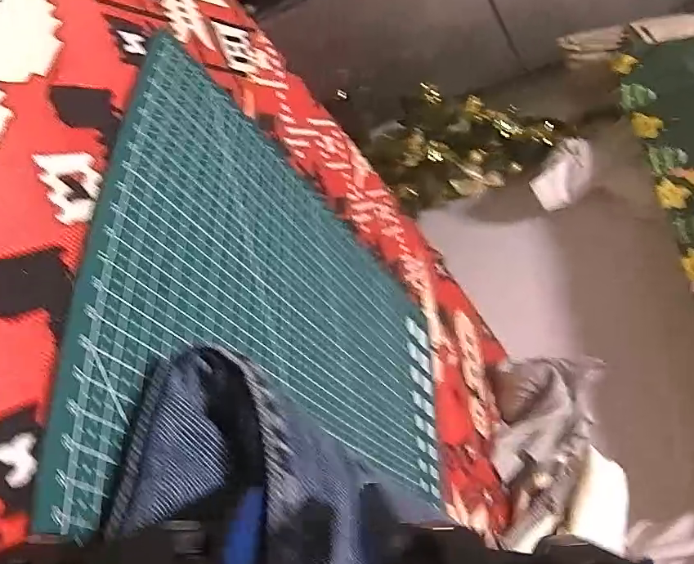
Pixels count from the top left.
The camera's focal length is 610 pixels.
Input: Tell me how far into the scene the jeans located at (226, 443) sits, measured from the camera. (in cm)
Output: approximately 19.1 centimetres
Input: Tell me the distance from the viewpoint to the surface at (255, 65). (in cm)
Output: approximately 33.6 centimetres
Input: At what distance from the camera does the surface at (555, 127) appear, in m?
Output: approximately 1.475 metres
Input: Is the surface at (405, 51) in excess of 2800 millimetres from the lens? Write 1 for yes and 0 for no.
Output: 0
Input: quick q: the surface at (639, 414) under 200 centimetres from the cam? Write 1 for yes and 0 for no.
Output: 1
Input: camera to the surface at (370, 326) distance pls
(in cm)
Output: approximately 36.2 centimetres
